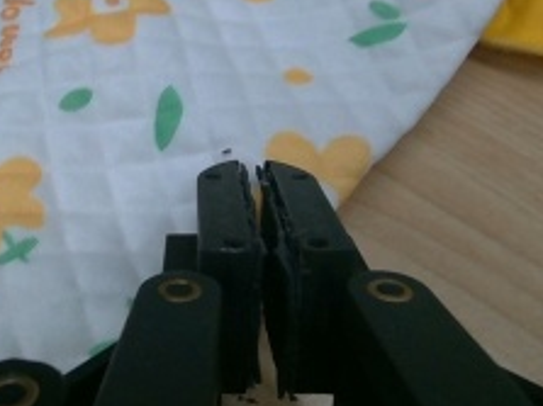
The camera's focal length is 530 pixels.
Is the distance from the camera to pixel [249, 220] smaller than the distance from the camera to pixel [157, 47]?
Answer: yes
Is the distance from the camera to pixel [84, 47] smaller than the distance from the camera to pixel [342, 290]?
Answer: no
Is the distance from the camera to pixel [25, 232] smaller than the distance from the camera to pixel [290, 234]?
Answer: no
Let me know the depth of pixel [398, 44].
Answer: 132 mm
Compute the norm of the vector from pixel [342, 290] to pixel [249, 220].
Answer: 17 mm
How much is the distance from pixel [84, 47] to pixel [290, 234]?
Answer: 75 mm
